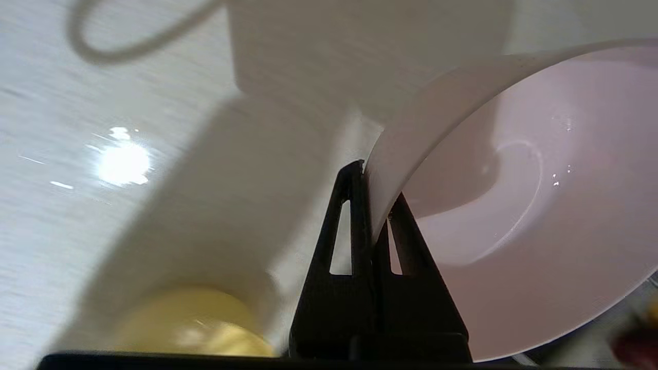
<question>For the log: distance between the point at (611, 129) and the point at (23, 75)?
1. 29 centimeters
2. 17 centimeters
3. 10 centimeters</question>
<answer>1</answer>
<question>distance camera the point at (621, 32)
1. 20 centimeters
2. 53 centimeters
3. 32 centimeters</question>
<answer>3</answer>
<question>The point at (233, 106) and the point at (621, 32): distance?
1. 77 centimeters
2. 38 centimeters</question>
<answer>2</answer>
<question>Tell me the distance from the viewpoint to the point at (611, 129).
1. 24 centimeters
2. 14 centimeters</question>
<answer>2</answer>
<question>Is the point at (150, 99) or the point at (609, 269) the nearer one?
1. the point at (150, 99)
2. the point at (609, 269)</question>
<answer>2</answer>
